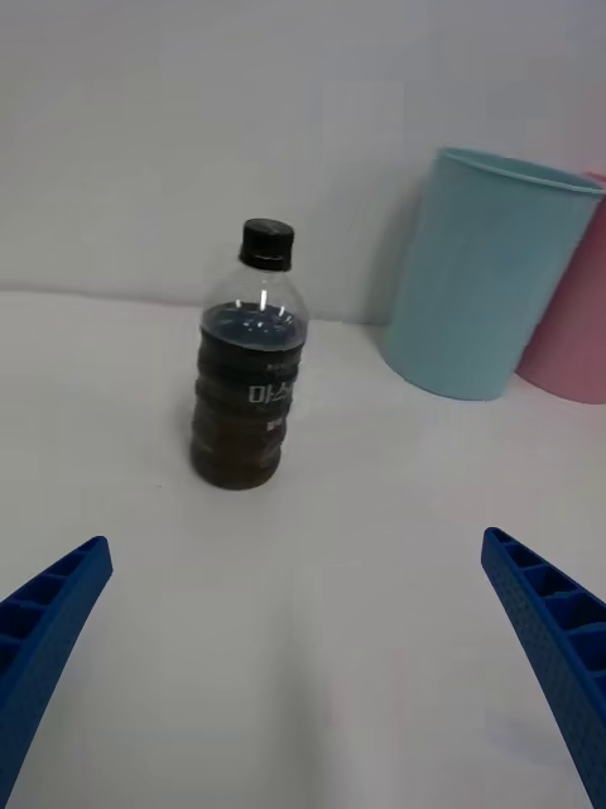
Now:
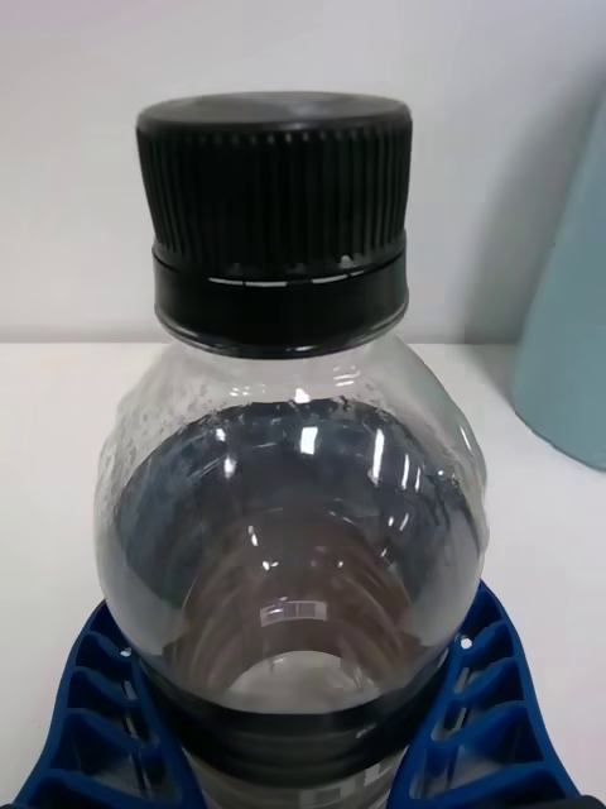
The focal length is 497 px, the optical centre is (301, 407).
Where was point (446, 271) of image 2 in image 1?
[352, 277]
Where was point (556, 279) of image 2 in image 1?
[404, 283]
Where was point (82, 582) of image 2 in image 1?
[148, 408]
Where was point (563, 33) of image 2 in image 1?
[414, 155]
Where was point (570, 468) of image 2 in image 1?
[408, 388]
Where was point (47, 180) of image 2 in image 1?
[116, 199]
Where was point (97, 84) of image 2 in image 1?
[157, 150]
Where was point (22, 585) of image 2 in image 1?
[117, 407]
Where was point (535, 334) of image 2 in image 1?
[395, 314]
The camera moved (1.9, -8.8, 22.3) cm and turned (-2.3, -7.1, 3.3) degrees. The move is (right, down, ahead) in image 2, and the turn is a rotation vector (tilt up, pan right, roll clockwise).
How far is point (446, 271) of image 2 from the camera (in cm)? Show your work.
Same point in image 1: (352, 277)
Lens distortion: small
Without the rotation = (352, 277) rotated by (2.3, 7.1, -3.3) degrees = (408, 248)
Shift in x = 408 - 446 = -38 px
Pixels from centre = 408 - 301 = 107 px
Depth = (focal length * move right - pixels from centre * move ahead) / shift = (497 * 1.9 - 107 * 22.3) / (-38) = (944.3 - 2386.1) / (-38) = -1441.8 / (-38) = 37.9 cm
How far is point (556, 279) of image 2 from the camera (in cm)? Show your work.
Same point in image 1: (404, 283)
Lens distortion: small
Without the rotation = (404, 283) rotated by (2.3, 7.1, -3.3) degrees = (463, 249)
Shift in x = 463 - 556 = -93 px
Pixels from centre = 463 - 301 = 162 px
Depth = (focal length * move right - pixels from centre * move ahead) / shift = (497 * 1.9 - 162 * 22.3) / (-93) = (944.3 - 3612.6) / (-93) = -2668.3 / (-93) = 28.7 cm
